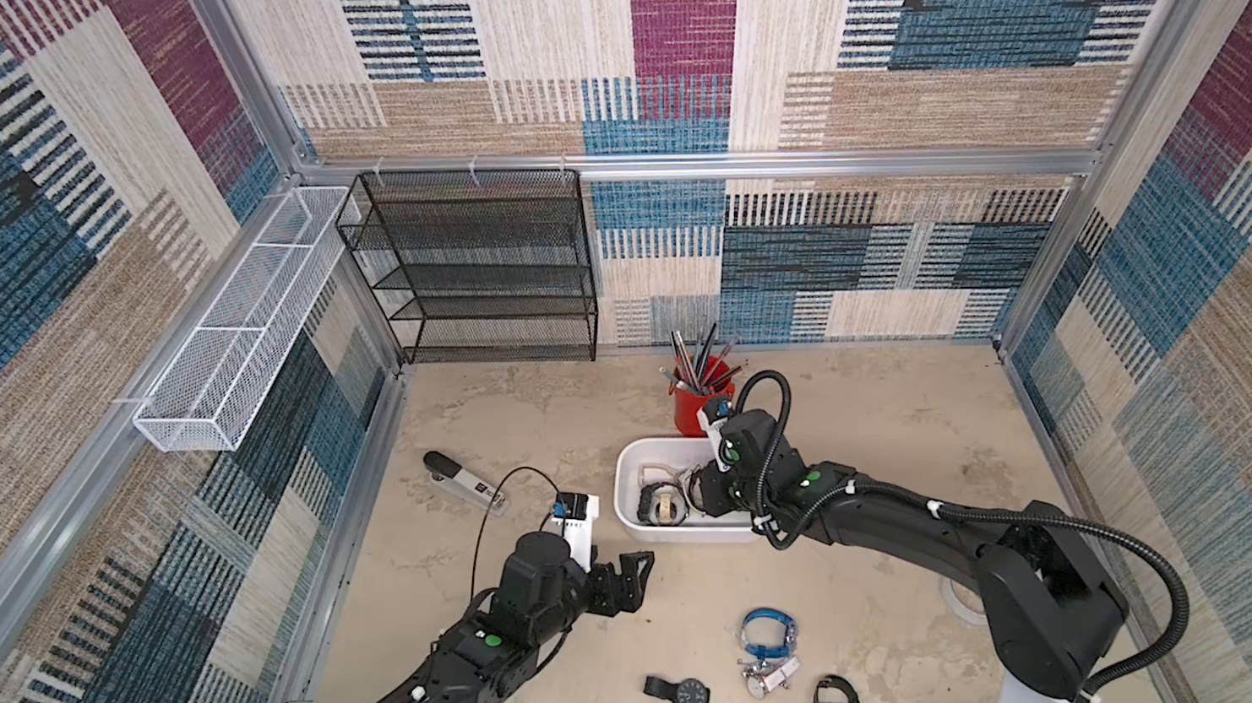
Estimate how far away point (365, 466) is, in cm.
113.3
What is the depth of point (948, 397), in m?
1.152
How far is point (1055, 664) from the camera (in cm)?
48.1
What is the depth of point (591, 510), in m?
0.760
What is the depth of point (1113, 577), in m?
0.984
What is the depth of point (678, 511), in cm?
99.6
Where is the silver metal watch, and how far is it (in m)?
(761, 678), 0.816 m
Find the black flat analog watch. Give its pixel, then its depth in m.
(690, 694), 0.829 m
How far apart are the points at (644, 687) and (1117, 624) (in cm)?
53.9
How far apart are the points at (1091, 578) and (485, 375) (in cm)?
99.7
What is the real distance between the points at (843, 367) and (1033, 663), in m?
0.768
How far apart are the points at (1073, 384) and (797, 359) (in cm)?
46.7
